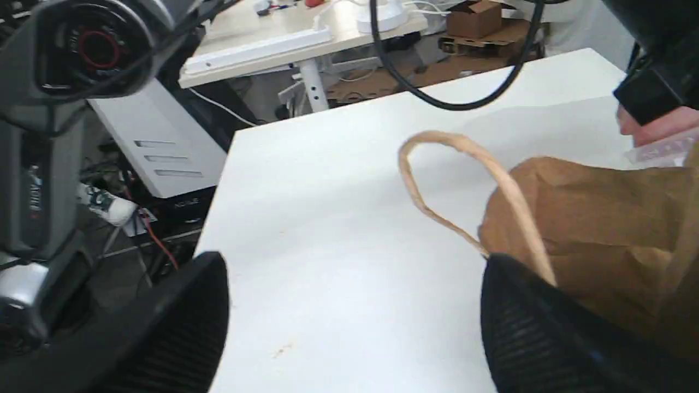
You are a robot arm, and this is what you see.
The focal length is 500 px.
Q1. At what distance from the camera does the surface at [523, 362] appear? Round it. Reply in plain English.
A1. From the lens, the surface at [523, 362] is about 10 cm away.

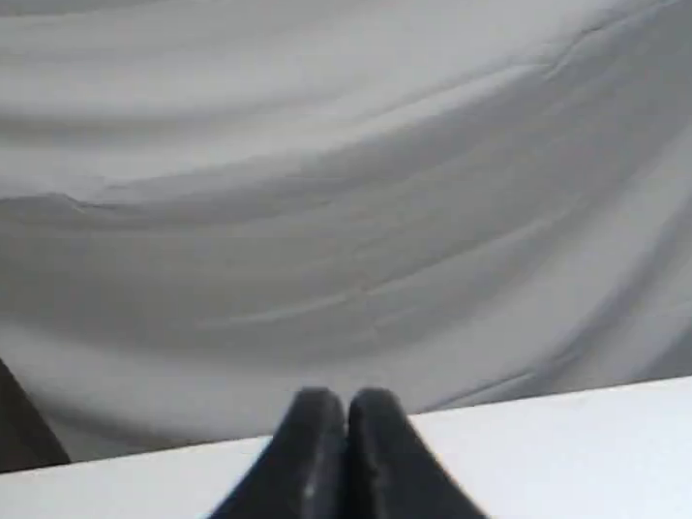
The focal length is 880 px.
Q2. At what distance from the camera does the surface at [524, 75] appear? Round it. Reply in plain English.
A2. From the lens, the surface at [524, 75] is about 116 cm away.

